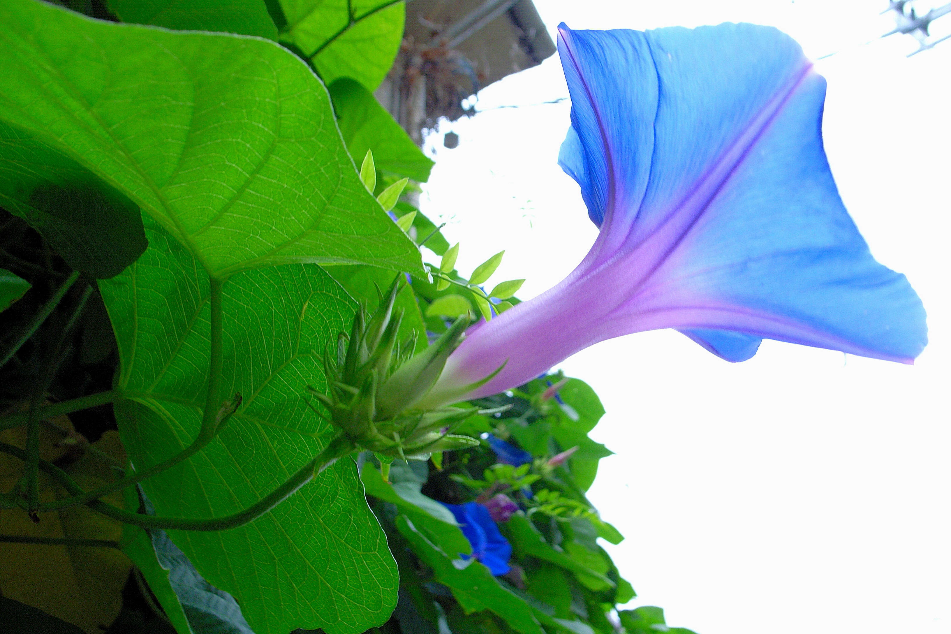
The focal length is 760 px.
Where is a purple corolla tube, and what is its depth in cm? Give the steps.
Location: (697, 214)
Endpoints: (427, 396), (827, 165)
Apparent span = sqrt((827 - 427)**2 + (396 - 165)**2) = 462 px
True span ~ 6.5 cm
Distance from the camera = focal length * true span / apparent span = 760 * 6.5 / 462 = 10.7 cm
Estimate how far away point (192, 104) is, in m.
0.08
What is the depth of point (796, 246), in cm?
10.5
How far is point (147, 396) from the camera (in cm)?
12.2
